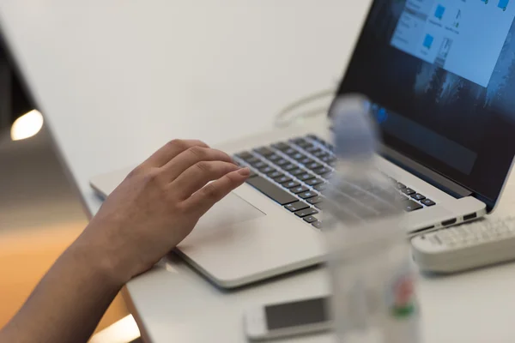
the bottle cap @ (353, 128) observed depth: 88.4 cm
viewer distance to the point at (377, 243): 90.9 cm
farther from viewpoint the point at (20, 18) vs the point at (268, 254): the point at (20, 18)
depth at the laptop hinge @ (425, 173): 125.0 cm
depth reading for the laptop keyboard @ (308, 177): 128.0 cm
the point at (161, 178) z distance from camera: 118.3 cm
